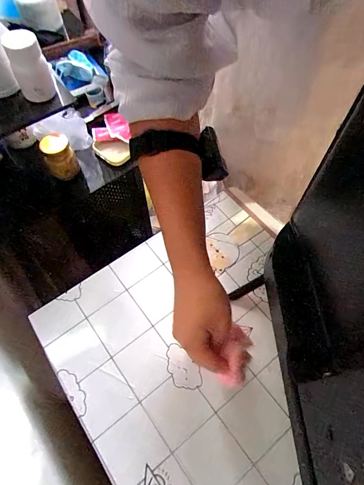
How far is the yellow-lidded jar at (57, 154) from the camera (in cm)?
55.4
